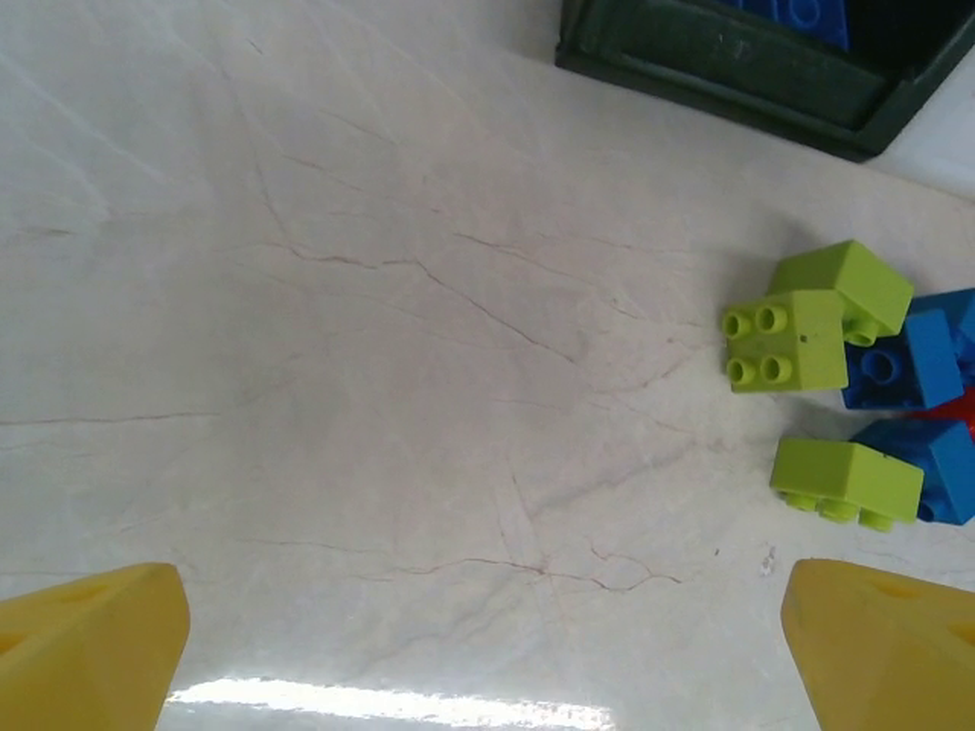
Which of the two gets the larger horizontal pixel coordinate, the lime green lego at x=783, y=338 or the blue lego at x=939, y=448? Answer: The blue lego.
Would rotating the camera to the left push the blue lego at x=939, y=448 further from the centre of view? Answer: Yes.
If this photo were flipped top-to-bottom, on which side would the lime green lego at x=783, y=338 appear, right or left? Answer: Right.
